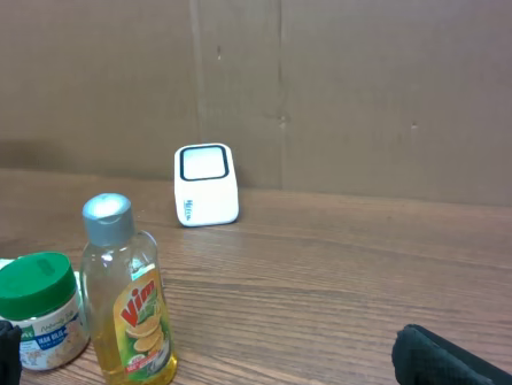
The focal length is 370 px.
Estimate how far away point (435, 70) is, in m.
0.493
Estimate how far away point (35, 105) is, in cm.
80.4
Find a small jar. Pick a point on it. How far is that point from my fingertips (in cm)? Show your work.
Where the fingertips would meet: at (216, 342), depth ≈ 9.5 cm
Small jar: at (32, 286), depth ≈ 29.9 cm
Ahead = object depth - fingertip depth = 29.9 - 9.5 = 20.4 cm
Right of the fingertips ≈ -14.9 cm
Down from the fingertips ≈ 3.1 cm
Straight-line distance = √(ahead² + right² + down²) = √(20.4² + (-14.9)² + 3.1²) = 25.5 cm
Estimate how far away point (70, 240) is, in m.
0.538
